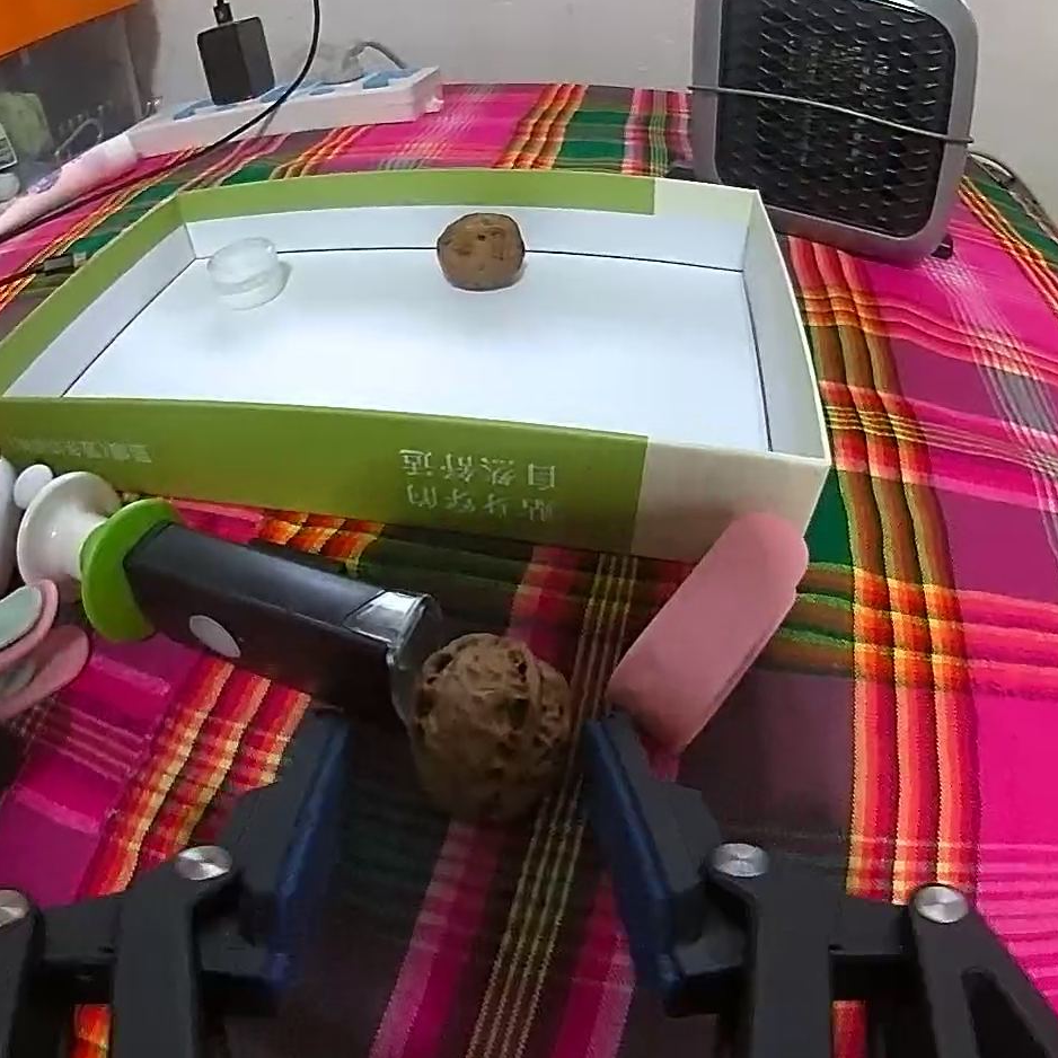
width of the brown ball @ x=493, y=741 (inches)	1.1
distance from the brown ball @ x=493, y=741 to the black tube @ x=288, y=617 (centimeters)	4.5
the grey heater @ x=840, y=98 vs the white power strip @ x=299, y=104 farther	white power strip
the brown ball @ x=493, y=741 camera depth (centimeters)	10.7
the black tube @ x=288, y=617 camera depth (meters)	0.124
